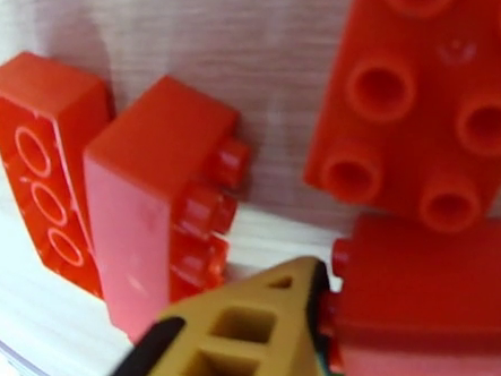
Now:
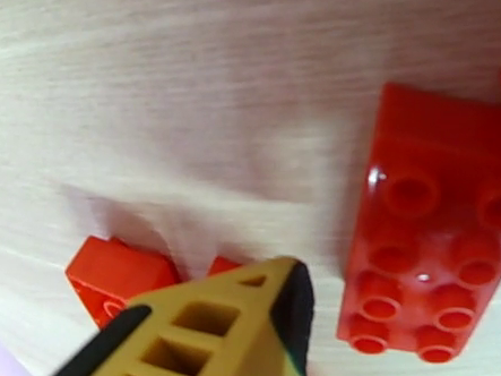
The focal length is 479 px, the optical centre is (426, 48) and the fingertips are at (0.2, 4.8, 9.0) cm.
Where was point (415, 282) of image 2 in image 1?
[440, 51]
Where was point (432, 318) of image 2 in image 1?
[456, 123]
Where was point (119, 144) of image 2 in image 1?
out of view
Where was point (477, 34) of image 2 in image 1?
out of view
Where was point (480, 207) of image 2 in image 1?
out of view
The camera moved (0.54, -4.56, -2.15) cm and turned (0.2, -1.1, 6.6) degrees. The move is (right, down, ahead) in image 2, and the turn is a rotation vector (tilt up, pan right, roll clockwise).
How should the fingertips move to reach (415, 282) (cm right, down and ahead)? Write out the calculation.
In image 1: (440, 51)
Lens distortion: too large to triangulate
Depth ≈ 8.6 cm
Right of the camera ≈ -0.2 cm
Down from the camera ≈ 4.6 cm
From the fingertips = (right, down, depth) − fingertips = (-0.2, 4.6, 8.6) − (0.2, 4.8, 9.0) = (-0.4, -0.2, -0.4) cm
Between the fingers? yes
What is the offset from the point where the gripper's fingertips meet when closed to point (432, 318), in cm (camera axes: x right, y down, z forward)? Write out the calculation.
In image 1: (456, 123)
Lens distortion: too large to triangulate
Depth ≈ 8.7 cm
Right of the camera ≈ 0.1 cm
Down from the camera ≈ 5.6 cm
From the fingertips = (right, down, depth) − fingertips = (0.1, 5.6, 8.7) − (0.2, 4.8, 9.0) = (-0.1, 0.8, -0.3) cm
Between the fingers? yes
